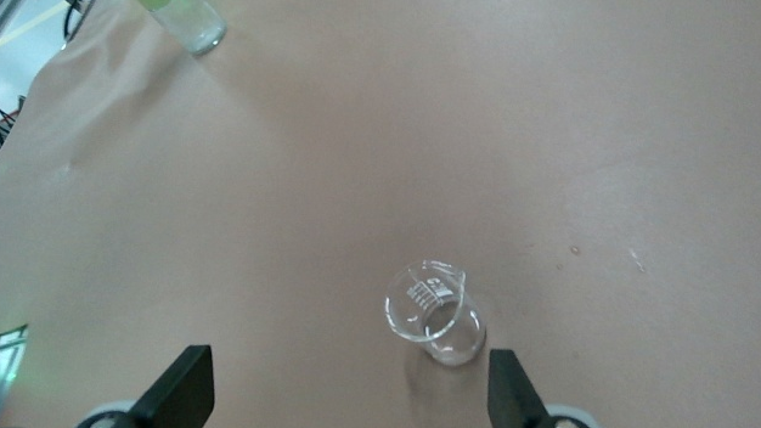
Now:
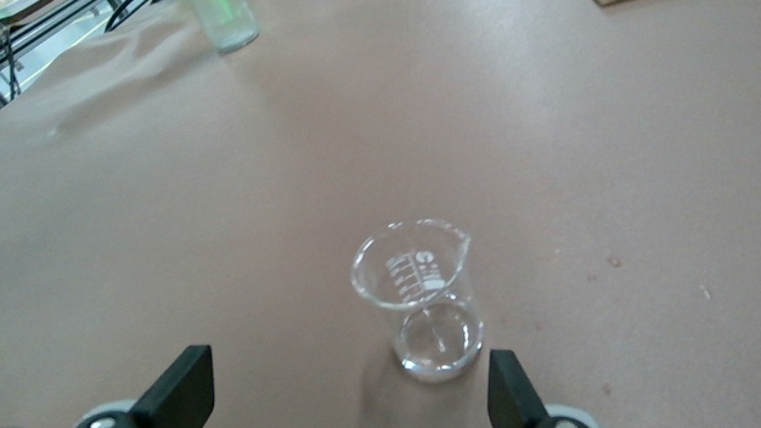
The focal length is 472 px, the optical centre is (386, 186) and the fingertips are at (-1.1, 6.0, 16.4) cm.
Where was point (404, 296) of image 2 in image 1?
[423, 305]
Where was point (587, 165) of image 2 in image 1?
[548, 160]
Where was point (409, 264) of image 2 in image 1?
[423, 286]
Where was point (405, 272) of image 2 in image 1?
[421, 292]
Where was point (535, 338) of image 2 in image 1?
[523, 323]
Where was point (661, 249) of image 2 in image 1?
[609, 235]
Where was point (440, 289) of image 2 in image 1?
[449, 295]
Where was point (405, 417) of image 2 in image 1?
[441, 393]
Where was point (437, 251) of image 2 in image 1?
[442, 277]
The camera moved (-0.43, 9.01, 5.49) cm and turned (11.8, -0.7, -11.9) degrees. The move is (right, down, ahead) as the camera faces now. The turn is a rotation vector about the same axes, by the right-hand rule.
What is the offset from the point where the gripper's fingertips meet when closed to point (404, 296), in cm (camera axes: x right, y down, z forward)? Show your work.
Same point in image 1: (423, 305)
Lens distortion: small
Corrected for the turn = (423, 305) rotated by (-11.8, 0.7, 11.9) degrees = (394, 421)
Parallax in y = 421 - 296 = 125 px
Pixels from centre = 421 - 186 = 235 px
Depth = (focal length * move down - pixels from centre * move ahead) / parallax = (472 * 9.01 - 235 * 5.49) / 125 = (4252.72 - 1290.15) / 125 = 2962.57 / 125 = 23.7 cm
Right of the camera = (x - centre x) * depth / focal length = (404 - 386) * 23.7 / 472 = 0.9 cm
Down from the camera = (y - centre y) * depth / focal length = (296 - 186) * 23.7 / 472 = 5.5 cm
From the fingertips = (right, down, depth) - fingertips = (0.9, 5.5, 23.7) - (-1.1, 6.0, 16.4) = (2.0, -0.5, 7.3) cm
Between the fingers? no
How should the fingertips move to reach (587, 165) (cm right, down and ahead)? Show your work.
Same point in image 1: (548, 160)
Lens distortion: small
Corrected for the turn = (548, 160) rotated by (-11.8, 0.7, 11.9) degrees = (549, 293)
Parallax in y = 293 - 165 = 128 px
Pixels from centre = 293 - 186 = 107 px
Depth = (focal length * move down - pixels from centre * move ahead) / parallax = (472 * 9.01 - 107 * 5.49) / 128 = (4252.72 - 587.43) / 128 = 3665.29 / 128 = 28.6 cm
Right of the camera = (x - centre x) * depth / focal length = (587 - 386) * 28.6 / 472 = 12.2 cm
Down from the camera = (y - centre y) * depth / focal length = (165 - 186) * 28.6 / 472 = -1.3 cm
From the fingertips = (right, down, depth) - fingertips = (12.2, -1.3, 28.6) - (-1.1, 6.0, 16.4) = (13.3, -7.3, 12.2) cm
Between the fingers? no
